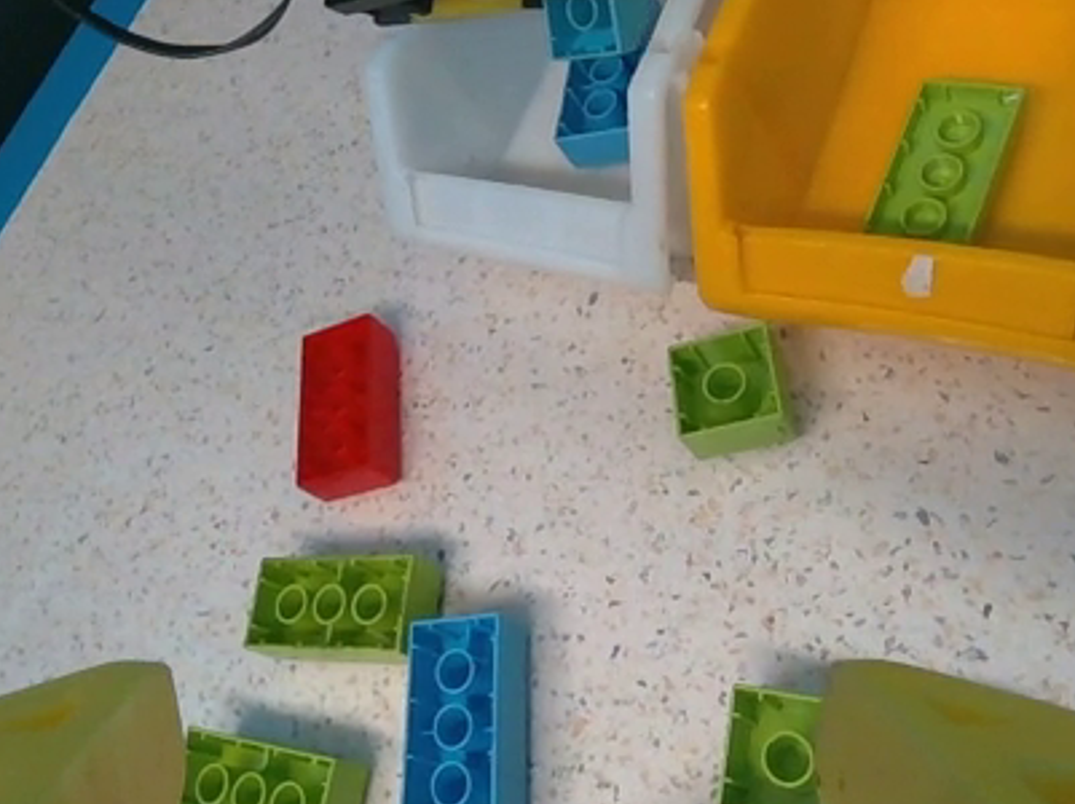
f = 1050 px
Is the red brick at (349, 403) too wide for a parallel gripper with a 2 in stroke? no
Which way must the small square green brick at (727, 387) move to reach the long blue brick at (462, 724), left or right? left
Which way, left or right, should the small square green brick at (727, 387) be dragged across the image to reach the red brick at (349, 403)? left
